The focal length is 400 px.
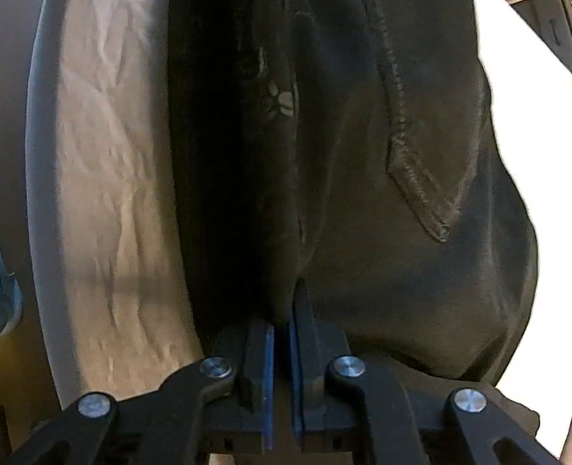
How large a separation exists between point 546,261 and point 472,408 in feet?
1.671

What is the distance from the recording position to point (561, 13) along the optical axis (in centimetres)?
118.0

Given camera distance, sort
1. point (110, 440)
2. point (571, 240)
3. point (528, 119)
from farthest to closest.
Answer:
1. point (571, 240)
2. point (528, 119)
3. point (110, 440)

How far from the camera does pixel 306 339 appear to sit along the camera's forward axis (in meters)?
0.095

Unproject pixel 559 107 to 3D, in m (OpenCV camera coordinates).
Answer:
(0.488, -0.205, 0.539)

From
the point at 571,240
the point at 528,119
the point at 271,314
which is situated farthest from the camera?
the point at 571,240

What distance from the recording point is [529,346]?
43.6 centimetres

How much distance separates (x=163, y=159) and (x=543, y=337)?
591 mm

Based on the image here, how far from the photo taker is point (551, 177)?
47.5 centimetres

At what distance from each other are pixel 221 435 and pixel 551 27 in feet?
6.186

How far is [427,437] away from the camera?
0.069 meters

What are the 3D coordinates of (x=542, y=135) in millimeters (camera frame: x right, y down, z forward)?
(361, -124, 446)

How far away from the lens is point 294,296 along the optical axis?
0.372 feet

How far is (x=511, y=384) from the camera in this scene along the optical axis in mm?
401

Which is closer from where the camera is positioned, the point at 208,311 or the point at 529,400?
the point at 208,311

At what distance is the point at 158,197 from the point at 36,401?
0.818 metres

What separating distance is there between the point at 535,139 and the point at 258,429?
50.1 cm

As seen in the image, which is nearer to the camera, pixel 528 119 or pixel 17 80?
pixel 528 119

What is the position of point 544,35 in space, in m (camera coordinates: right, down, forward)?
(1.152, -0.823, 1.271)

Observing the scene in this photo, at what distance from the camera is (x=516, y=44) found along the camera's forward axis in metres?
0.391

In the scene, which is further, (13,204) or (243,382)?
(13,204)

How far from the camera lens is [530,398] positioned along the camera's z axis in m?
0.487

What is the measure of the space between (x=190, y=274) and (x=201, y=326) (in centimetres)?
2.0
